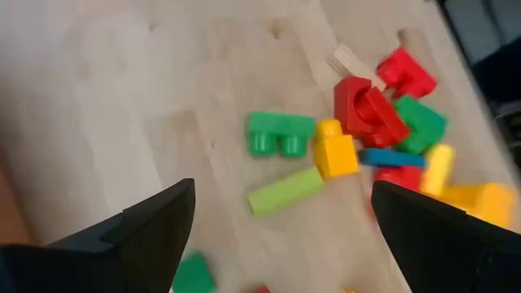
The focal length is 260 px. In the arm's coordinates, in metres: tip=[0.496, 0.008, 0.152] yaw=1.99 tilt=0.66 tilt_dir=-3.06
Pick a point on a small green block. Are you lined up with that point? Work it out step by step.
Small green block: pixel (272, 198)
Where the gripper would land if it went straight down: (235, 209)
Offset right in the image ≈ 0.030 m
Offset up in the image ≈ 0.009 m
Image right, in the arm's axes = (cos(yaw), sin(yaw)) = (cos(1.99), sin(1.99)) = (-0.407, 0.913)
Image up, in the arm's axes = (-sin(yaw), cos(yaw)) = (-0.913, -0.407)
Move = offset right · image right + offset up · image up = 0.030 · (-0.407, 0.913) + 0.009 · (-0.913, -0.407) = (-0.020, 0.024) m
Target = tip + move = (0.496, 0.008) + (-0.020, 0.024) = (0.476, 0.032) m
Distance to move = √((-0.020)² + 0.024²) = 0.031 m
Lined up (within 0.02 m)? 0.031 ≥ 0.02, so no
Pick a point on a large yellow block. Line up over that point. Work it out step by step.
Large yellow block: pixel (335, 150)
Where the gripper would land if it went straight down: (235, 209)
Offset right in the image ≈ 0.091 m
Offset up in the image ≈ 0.054 m
Image right, in the arm's axes = (cos(yaw), sin(yaw)) = (cos(1.99), sin(1.99)) = (-0.407, 0.913)
Image up, in the arm's axes = (-sin(yaw), cos(yaw)) = (-0.913, -0.407)
Move = offset right · image right + offset up · image up = 0.091 · (-0.407, 0.913) + 0.054 · (-0.913, -0.407) = (-0.086, 0.061) m
Target = tip + move = (0.496, 0.008) + (-0.086, 0.061) = (0.410, 0.069) m
Distance to move = √((-0.086)² + 0.061²) = 0.105 m
Lined up before moving (within 0.02 m)? 0.105 ≥ 0.02, so no
